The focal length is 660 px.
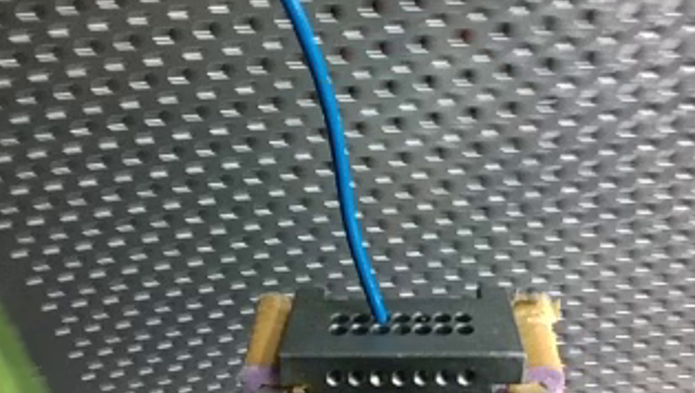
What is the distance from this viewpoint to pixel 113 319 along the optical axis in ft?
1.390

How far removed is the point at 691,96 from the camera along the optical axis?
0.327 m

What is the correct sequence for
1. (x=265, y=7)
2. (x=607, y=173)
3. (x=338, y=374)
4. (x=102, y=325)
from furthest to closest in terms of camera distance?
(x=102, y=325) → (x=607, y=173) → (x=265, y=7) → (x=338, y=374)

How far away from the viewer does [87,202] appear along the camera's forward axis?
15.08 inches

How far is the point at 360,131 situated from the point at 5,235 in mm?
215

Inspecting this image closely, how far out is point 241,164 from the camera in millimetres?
365

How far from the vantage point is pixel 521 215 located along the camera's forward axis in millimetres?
367

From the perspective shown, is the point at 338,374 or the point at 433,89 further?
the point at 433,89

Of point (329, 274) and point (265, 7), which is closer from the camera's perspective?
point (265, 7)

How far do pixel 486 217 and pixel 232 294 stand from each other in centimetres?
16.1

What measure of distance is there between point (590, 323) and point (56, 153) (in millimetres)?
323

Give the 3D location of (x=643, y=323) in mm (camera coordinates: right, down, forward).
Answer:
(185, 79, 402)

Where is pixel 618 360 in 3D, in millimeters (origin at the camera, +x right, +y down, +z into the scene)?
(176, 106, 416)

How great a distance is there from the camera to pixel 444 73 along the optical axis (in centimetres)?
33.0

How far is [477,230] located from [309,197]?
3.82 inches

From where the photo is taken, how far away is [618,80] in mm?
325

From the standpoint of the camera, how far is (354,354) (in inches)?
4.14

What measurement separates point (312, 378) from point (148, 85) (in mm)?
271

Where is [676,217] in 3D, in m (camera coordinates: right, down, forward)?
(0.184, 0.012, 0.361)

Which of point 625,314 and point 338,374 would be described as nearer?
point 338,374

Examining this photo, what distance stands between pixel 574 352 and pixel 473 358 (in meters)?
0.346

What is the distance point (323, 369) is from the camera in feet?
0.349

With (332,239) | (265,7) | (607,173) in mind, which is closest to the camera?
(265,7)
